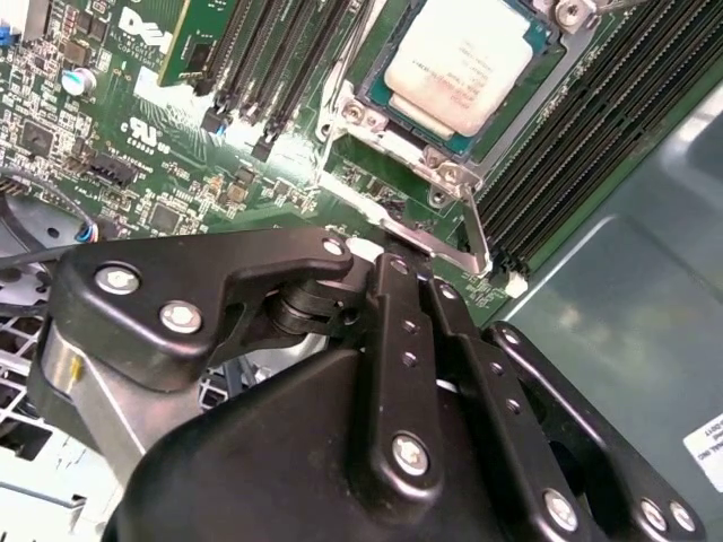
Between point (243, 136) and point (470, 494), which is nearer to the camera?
point (470, 494)

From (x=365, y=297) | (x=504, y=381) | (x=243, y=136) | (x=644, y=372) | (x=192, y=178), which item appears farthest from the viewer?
(x=192, y=178)

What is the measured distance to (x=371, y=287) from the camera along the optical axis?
0.112 m

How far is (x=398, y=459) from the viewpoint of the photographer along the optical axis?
0.061 metres

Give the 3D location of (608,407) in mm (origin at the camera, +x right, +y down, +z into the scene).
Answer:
(85, 47, 151)

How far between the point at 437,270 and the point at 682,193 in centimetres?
10.1

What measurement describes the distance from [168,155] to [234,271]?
0.413ft

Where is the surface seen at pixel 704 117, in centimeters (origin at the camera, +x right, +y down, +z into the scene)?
(13.5, -5.9, 17.3)

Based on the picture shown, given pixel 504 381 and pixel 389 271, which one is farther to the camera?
pixel 389 271

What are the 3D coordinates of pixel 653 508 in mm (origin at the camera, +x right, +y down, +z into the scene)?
(54, 44, 81)

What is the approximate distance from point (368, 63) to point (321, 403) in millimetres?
136

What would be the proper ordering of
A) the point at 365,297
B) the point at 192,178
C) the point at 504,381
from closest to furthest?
the point at 504,381
the point at 365,297
the point at 192,178

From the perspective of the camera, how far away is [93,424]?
0.070 metres

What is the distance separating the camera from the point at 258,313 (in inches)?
4.28

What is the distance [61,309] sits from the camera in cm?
6.8

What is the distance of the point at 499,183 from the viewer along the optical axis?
19.0 centimetres

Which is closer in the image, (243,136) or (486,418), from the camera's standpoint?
(486,418)

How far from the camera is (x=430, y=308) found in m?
0.119

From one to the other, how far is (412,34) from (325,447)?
14.3 cm

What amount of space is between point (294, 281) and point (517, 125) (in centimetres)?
12.2

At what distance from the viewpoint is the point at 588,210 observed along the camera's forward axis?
0.648ft

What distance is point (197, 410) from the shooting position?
7.1 cm

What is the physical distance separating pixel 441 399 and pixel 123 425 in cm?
5.7
